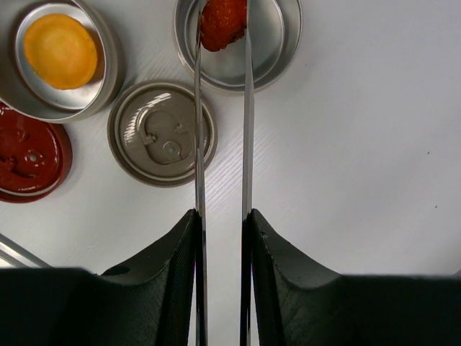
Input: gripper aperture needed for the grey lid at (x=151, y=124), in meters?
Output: About 0.090 meters.
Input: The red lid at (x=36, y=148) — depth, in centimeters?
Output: About 30.5 centimeters.
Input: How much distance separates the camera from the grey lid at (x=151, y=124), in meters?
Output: About 0.307 meters.
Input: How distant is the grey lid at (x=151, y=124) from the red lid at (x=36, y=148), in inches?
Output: About 5.1 inches.
